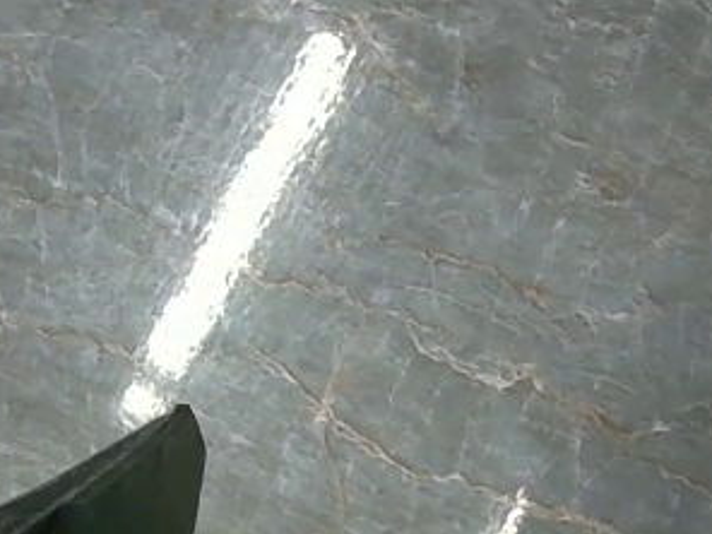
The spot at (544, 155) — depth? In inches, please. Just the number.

11.6

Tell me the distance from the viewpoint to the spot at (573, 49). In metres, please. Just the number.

0.289

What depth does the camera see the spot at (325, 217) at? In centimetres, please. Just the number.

31.6

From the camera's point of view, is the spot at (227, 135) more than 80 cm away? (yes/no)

no

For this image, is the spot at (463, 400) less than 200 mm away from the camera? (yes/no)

no

